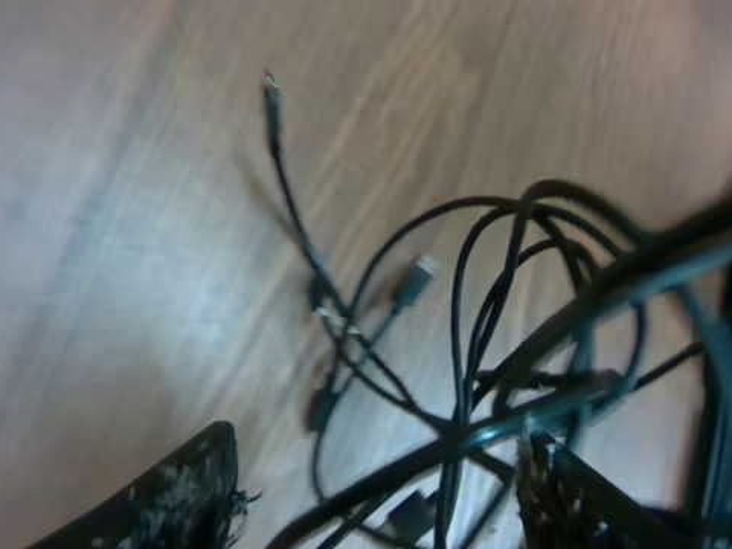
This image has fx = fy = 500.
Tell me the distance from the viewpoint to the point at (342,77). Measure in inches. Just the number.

12.5

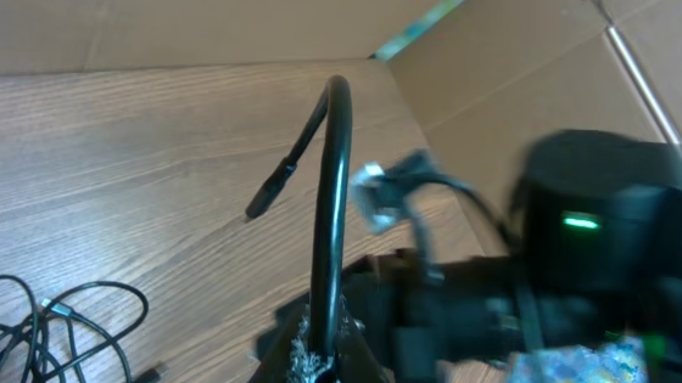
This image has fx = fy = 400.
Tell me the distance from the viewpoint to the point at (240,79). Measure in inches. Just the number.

27.2

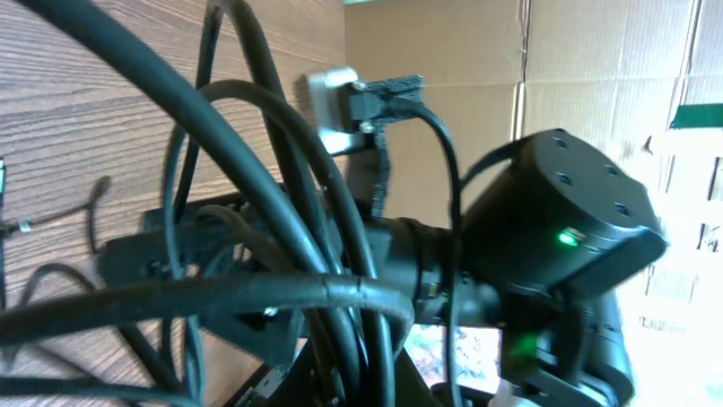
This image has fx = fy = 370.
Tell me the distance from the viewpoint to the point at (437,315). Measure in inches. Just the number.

7.6

